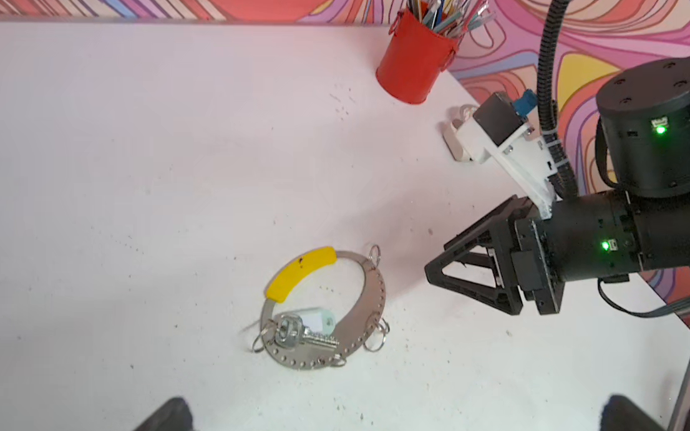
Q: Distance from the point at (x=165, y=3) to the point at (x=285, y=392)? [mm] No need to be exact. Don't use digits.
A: Four hundred eighty-five millimetres
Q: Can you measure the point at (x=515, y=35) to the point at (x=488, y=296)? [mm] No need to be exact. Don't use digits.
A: Six hundred millimetres
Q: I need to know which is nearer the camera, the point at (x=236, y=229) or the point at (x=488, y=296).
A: The point at (x=488, y=296)
